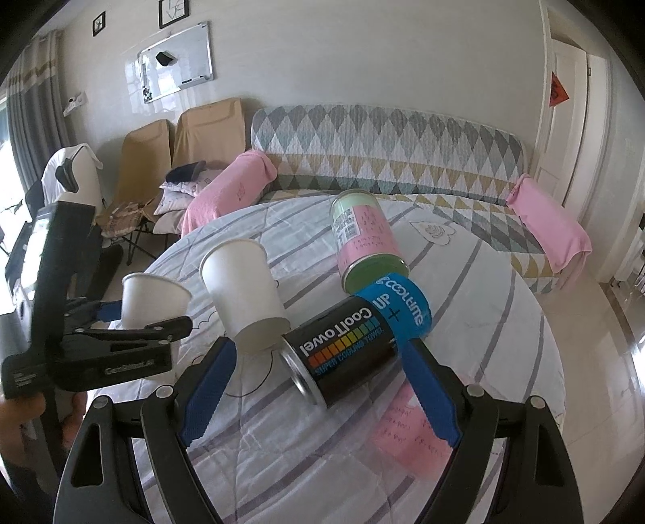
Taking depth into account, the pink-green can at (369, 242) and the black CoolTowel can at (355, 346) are 10.4 cm apart.
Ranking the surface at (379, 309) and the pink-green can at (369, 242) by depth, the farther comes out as the pink-green can at (369, 242).
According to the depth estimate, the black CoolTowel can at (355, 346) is 15.5 cm from the camera.
